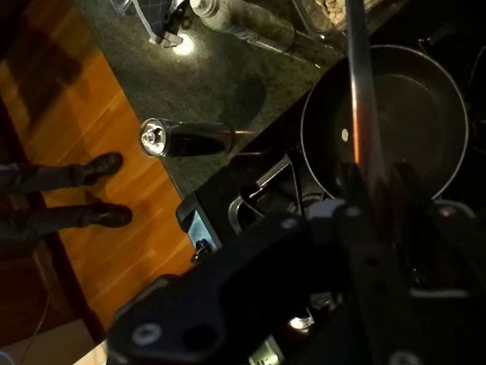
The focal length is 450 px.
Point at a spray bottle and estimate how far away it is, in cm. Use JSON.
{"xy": [246, 22], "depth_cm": 57.7}
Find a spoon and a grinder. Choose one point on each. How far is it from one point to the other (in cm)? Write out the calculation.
Spoon: at (360, 61), depth: about 15.9 cm
Grinder: at (192, 138), depth: about 66.5 cm
Offset across the image: about 17.5 cm
Depth offset = 66.5 - 15.9 = 50.6 cm
Straight-line distance = sqrt(offset across the image^2 + depth offset^2) = sqrt(17.5^2 + 50.6^2) = 53.5 cm
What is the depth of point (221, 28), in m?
0.562
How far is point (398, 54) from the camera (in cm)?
51.7
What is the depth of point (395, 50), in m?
0.513
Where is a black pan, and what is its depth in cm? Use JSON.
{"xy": [417, 116], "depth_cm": 54.0}
